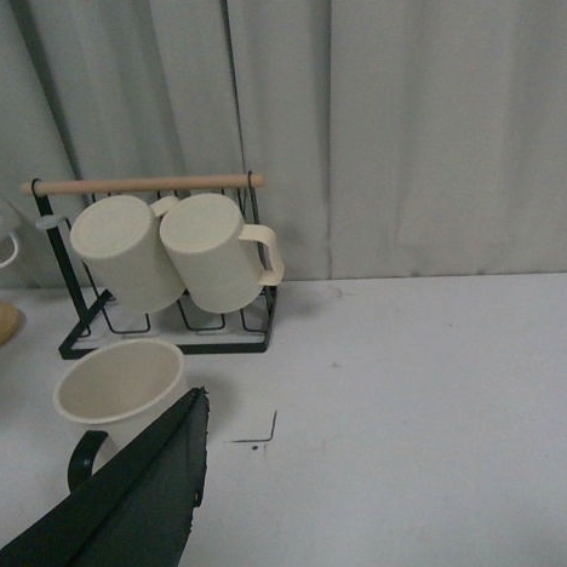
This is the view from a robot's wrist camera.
Along the tool's pointing axis, how far past the tip is the cup seen at (121, 379)? Use a full sentence.
Answer: Ignoring sideways offset, the cup seen at (121, 379) is ahead of the fingertips along the approach axis by 9.2 in.
